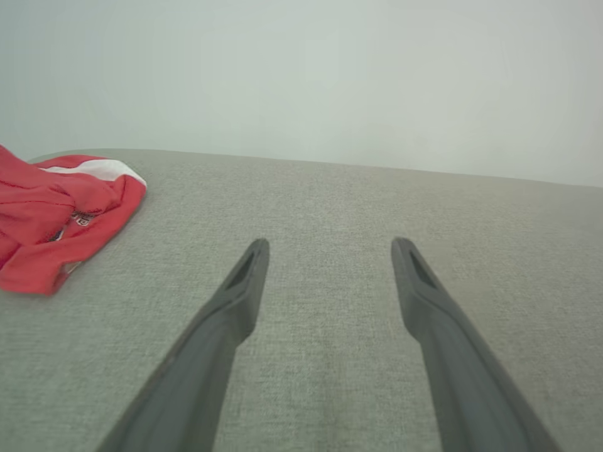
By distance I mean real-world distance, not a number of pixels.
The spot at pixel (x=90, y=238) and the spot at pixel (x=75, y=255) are 1.7 centimeters apart.
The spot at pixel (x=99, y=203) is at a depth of 25.1 centimeters.
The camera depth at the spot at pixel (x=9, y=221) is 21.5 centimeters.
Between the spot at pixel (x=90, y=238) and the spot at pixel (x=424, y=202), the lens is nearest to the spot at pixel (x=90, y=238).
